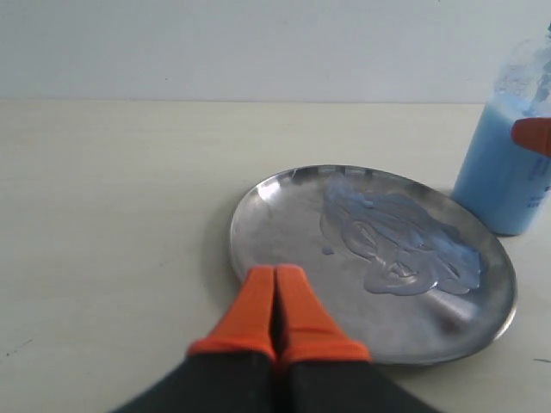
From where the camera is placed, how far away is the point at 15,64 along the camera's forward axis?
59.1 cm

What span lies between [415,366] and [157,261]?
21.6cm

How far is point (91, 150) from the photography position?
1.671ft

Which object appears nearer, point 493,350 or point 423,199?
point 493,350

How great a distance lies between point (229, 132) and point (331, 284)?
0.29 m

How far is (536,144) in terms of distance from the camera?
33.2cm

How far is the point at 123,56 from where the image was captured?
604 millimetres

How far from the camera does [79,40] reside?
1.915 ft

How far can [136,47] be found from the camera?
60.0 cm

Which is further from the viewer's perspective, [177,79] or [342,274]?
[177,79]

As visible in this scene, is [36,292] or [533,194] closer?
[36,292]

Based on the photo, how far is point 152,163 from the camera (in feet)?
1.62

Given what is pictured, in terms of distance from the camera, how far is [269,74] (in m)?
0.65

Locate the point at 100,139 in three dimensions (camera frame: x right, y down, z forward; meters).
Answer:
(-0.216, -0.059, 0.532)

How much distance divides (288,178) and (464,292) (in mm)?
203

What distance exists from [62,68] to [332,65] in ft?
1.29

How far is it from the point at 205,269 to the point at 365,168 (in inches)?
8.77

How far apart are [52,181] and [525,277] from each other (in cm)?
46.6

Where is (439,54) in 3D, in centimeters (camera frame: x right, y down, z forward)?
(25.9, -20.8, 66.8)

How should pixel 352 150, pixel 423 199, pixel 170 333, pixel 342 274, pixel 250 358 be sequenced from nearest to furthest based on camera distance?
1. pixel 250 358
2. pixel 170 333
3. pixel 342 274
4. pixel 423 199
5. pixel 352 150

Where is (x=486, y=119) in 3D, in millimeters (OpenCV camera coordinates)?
(190, -61, 381)

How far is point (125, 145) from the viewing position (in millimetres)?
524

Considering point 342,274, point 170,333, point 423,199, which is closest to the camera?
point 170,333
